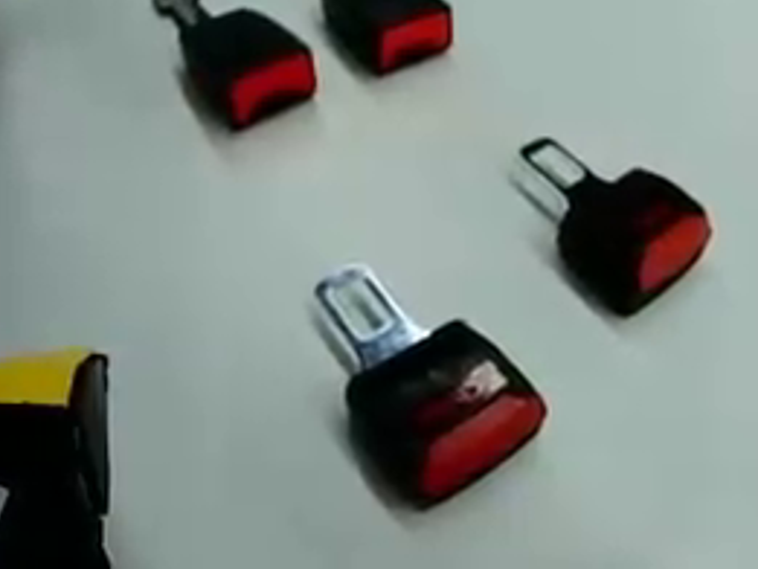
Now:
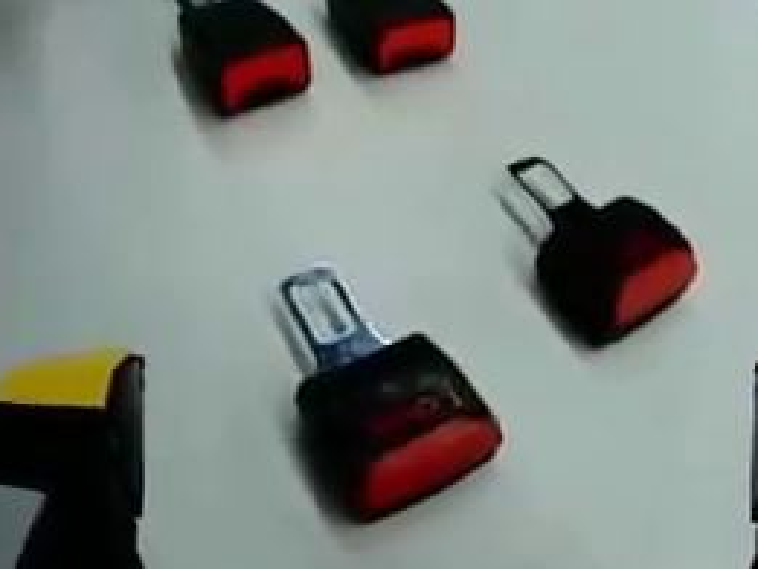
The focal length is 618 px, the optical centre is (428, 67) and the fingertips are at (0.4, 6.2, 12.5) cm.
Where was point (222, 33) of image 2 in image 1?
[224, 48]
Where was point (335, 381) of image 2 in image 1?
[380, 376]
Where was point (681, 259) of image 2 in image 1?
[696, 224]
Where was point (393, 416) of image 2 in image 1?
[440, 402]
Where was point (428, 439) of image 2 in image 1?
[477, 422]
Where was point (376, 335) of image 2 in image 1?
[413, 327]
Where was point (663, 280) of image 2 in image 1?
[681, 246]
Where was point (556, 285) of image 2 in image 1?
[579, 261]
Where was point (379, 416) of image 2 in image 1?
[426, 404]
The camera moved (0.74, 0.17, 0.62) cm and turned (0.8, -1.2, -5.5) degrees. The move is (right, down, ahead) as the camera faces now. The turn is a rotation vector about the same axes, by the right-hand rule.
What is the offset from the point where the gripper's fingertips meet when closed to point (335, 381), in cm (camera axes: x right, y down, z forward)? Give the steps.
Same point in image 1: (380, 376)
Lens distortion: too large to triangulate
Depth by eye ≈ 16.4 cm
Right of the camera ≈ -2.7 cm
Down from the camera ≈ 9.3 cm
Offset = (right, down, depth) - fingertips = (-2.7, 9.3, 16.4) - (0.4, 6.2, 12.5) = (-3.1, 3.1, 3.9) cm
Between the fingers? no
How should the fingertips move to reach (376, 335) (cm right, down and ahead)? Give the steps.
Same point in image 1: (413, 327)
Lens distortion: too large to triangulate
Depth by eye ≈ 19.9 cm
Right of the camera ≈ -1.8 cm
Down from the camera ≈ 9.2 cm
Offset = (right, down, depth) - fingertips = (-1.8, 9.2, 19.9) - (0.4, 6.2, 12.5) = (-2.2, 3.0, 7.4) cm
Between the fingers? no
